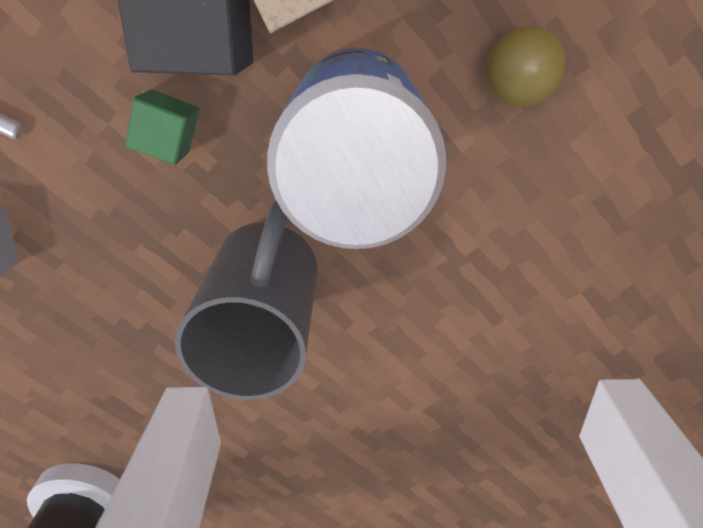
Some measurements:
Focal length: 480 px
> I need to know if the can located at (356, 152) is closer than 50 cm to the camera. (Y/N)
Y
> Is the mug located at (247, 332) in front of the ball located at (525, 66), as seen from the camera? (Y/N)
N
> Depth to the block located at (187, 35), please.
22.7 cm
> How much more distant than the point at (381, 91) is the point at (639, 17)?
8.5 cm
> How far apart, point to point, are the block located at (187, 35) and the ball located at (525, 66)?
16.5 cm
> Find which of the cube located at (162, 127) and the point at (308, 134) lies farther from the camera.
The cube located at (162, 127)
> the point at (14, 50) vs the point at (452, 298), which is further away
The point at (452, 298)
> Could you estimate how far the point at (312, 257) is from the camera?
33.3 cm
